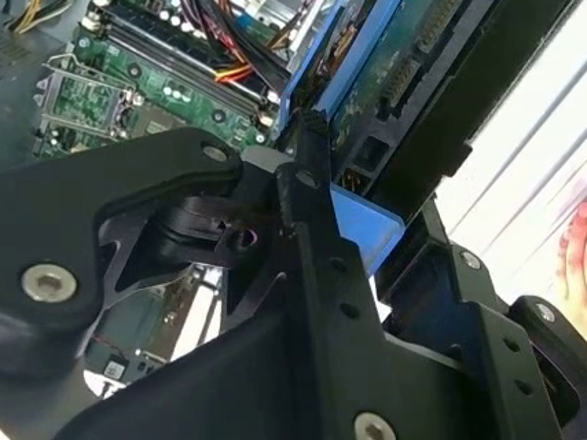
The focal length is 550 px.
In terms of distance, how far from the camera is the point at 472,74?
0.363ft

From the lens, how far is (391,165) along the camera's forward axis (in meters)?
0.13

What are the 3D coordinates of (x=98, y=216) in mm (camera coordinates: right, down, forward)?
(-29, -1, 82)

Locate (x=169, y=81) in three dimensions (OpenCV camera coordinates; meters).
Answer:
(-0.099, -0.111, 0.440)

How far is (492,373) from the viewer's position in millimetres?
83

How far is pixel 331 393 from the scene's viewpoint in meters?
0.07

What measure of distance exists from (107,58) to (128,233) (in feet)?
1.26

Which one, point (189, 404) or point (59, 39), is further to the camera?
point (59, 39)

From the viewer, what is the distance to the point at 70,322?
0.07 metres

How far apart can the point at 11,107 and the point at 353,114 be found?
0.35 metres

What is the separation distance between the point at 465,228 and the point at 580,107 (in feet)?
0.48

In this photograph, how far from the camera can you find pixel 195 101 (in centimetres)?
44.8

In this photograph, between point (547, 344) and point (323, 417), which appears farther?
point (547, 344)

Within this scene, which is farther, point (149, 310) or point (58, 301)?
point (149, 310)

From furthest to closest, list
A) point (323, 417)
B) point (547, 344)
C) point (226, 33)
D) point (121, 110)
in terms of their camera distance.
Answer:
1. point (121, 110)
2. point (226, 33)
3. point (547, 344)
4. point (323, 417)

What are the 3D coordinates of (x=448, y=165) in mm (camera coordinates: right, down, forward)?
(35, -12, 123)

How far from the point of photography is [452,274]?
0.12m

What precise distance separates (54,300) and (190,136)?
0.05 m

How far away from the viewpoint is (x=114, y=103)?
1.477ft

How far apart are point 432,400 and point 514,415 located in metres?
0.01

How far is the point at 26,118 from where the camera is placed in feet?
1.45

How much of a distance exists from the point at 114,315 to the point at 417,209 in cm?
37.7

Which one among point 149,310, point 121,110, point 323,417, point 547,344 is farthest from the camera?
point 149,310
